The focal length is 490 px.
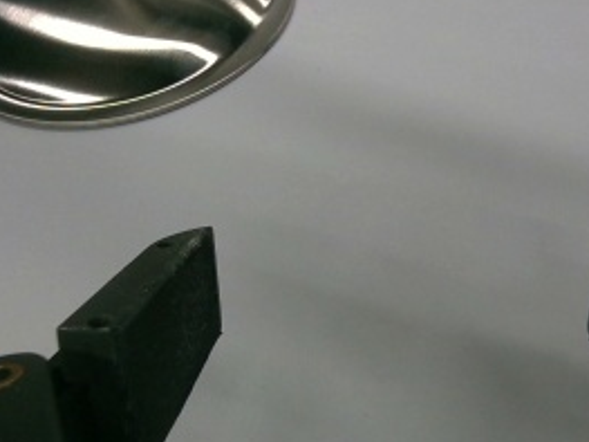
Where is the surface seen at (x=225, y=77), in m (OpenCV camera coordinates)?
(-0.025, -0.053, 0.185)

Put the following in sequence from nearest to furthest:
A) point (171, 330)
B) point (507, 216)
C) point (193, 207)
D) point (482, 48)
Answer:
point (171, 330) < point (507, 216) < point (193, 207) < point (482, 48)

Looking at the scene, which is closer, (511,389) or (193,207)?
(511,389)

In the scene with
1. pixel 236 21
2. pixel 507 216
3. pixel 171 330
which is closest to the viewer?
pixel 171 330

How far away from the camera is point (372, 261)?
0.14 m

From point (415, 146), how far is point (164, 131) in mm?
87

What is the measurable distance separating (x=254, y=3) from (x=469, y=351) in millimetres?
160

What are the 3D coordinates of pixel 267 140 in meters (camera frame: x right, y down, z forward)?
(-0.008, -0.027, 0.167)

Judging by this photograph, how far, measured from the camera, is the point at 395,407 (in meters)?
0.11

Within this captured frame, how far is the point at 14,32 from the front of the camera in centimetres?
21.1

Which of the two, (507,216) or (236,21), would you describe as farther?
(236,21)

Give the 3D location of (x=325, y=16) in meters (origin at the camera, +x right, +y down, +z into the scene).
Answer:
(0.013, -0.084, 0.200)

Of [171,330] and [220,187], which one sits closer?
[171,330]

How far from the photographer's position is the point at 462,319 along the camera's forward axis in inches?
4.79

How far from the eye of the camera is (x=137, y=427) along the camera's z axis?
0.212 ft

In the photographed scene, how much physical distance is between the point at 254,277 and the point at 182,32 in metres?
0.11

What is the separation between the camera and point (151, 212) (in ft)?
0.52

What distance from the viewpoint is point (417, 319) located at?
4.87 inches

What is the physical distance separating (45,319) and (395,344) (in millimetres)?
95

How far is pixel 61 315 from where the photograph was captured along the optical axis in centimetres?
14.2

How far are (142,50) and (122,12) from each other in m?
0.02

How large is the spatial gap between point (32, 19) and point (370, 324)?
187 millimetres

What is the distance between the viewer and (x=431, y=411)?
0.365 ft
